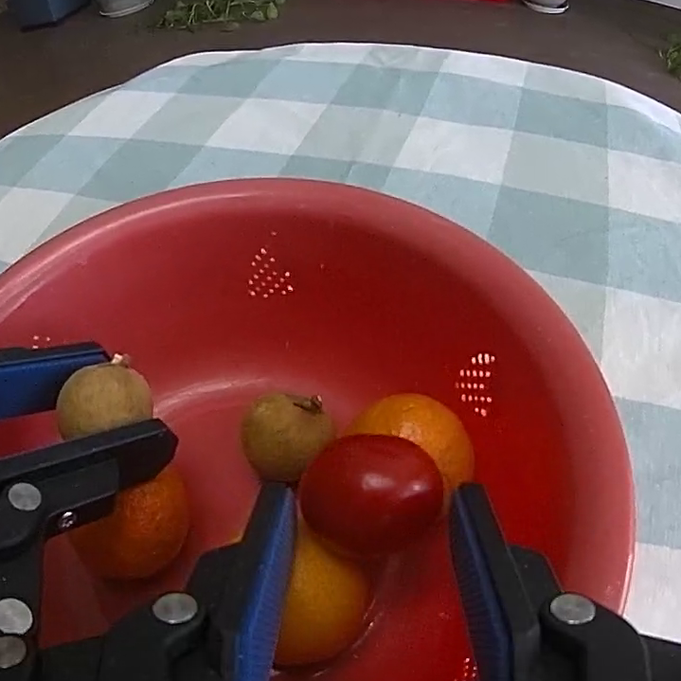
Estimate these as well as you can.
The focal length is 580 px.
Give the pixel coordinates of any oranges. Answer "n/a" if you can't see it. column 321, row 595
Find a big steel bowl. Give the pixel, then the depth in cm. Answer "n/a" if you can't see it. n/a
How wide must the gripper open to fit around the tomato, in cm? No need to be exact. Answer "n/a" if you can't see it. 3 cm
